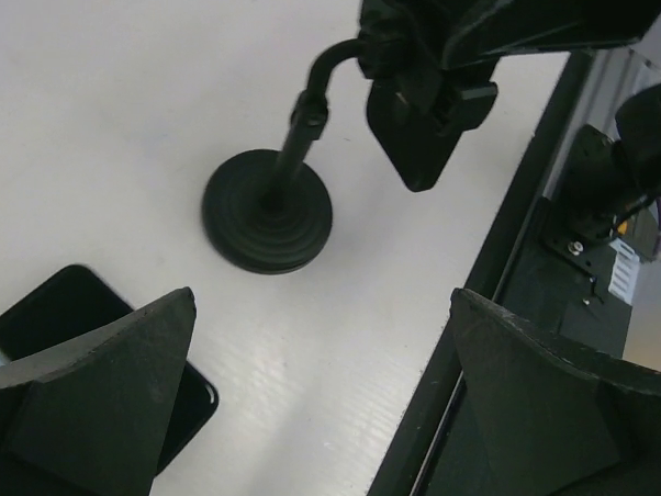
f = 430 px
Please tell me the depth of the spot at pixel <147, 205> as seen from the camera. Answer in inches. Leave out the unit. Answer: 13.8
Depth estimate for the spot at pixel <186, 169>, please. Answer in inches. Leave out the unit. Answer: 14.6
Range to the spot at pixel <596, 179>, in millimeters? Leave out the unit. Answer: 434
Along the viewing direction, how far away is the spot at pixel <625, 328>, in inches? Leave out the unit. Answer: 16.8
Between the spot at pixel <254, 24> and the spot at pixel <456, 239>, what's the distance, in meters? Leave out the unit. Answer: 0.308
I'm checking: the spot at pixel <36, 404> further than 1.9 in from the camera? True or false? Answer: true
